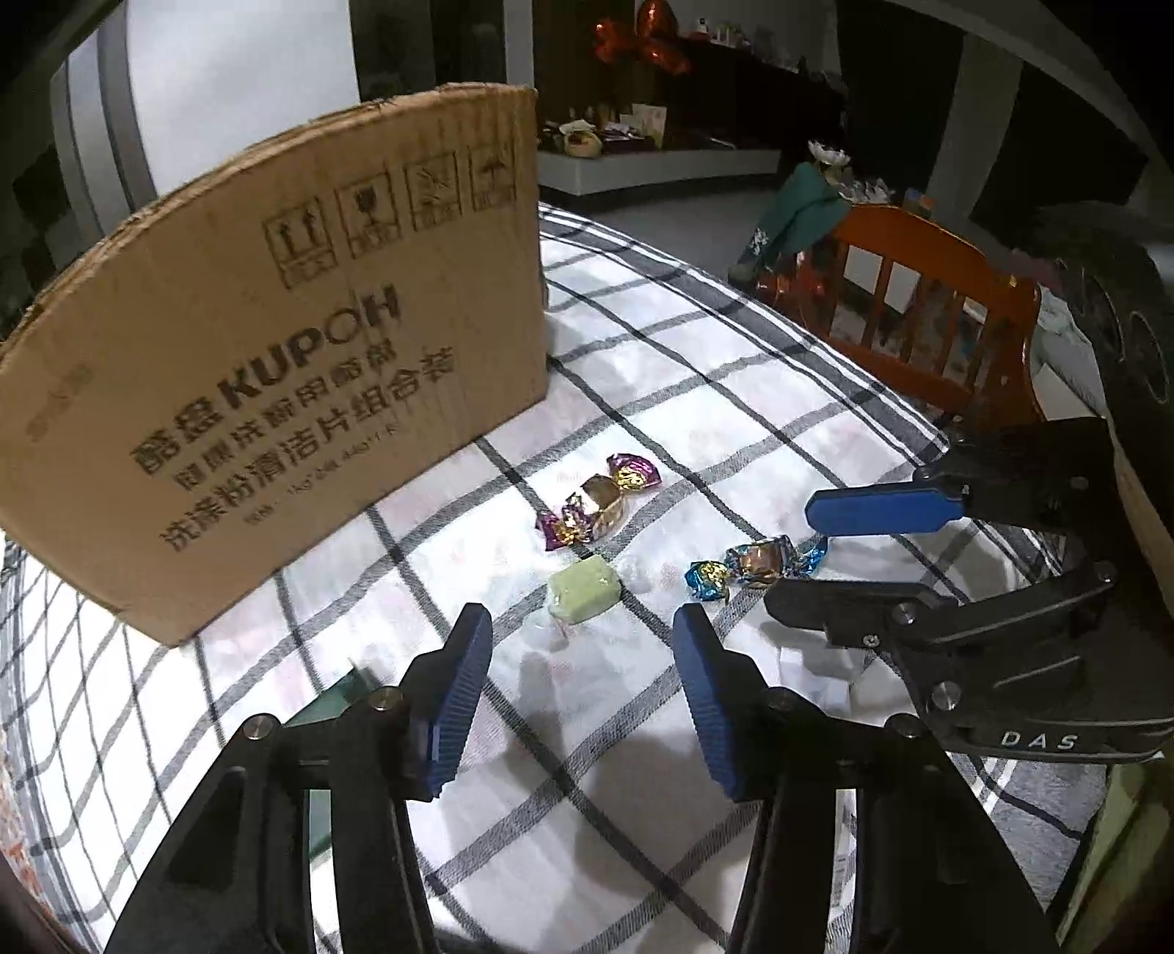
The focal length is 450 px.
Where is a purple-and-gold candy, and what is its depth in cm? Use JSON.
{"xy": [593, 511], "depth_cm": 16.8}
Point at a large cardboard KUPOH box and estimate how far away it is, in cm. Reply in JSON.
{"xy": [299, 329], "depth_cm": 11.0}
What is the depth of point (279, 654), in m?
0.15
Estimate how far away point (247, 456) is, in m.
0.12
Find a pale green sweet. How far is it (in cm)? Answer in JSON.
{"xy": [580, 591], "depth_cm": 15.8}
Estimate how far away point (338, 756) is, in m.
0.06
